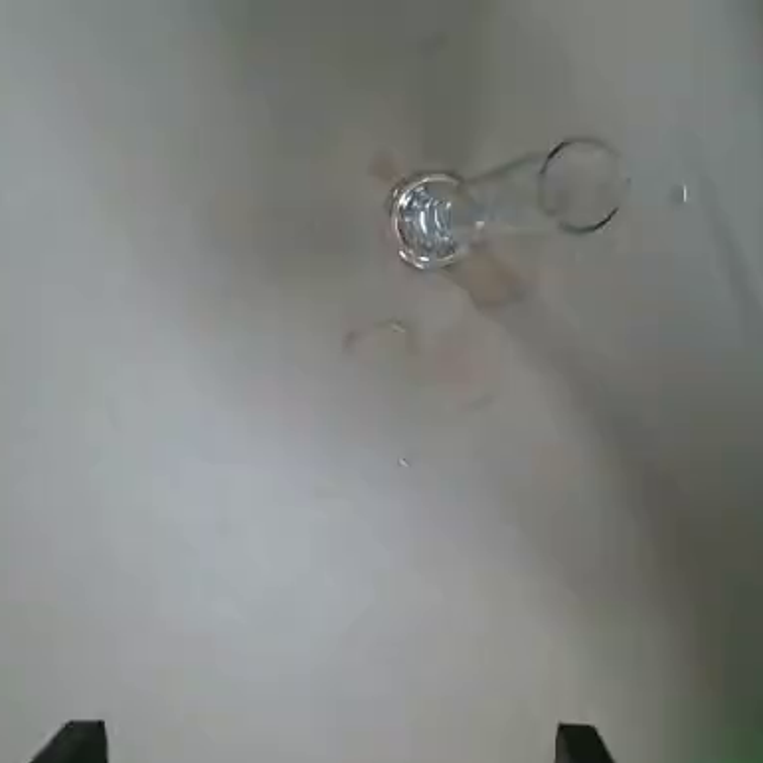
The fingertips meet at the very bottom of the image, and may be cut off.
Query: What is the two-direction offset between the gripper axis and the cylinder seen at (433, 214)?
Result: right 0.038 m / up 0.177 m
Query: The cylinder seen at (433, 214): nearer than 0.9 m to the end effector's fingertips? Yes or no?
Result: yes
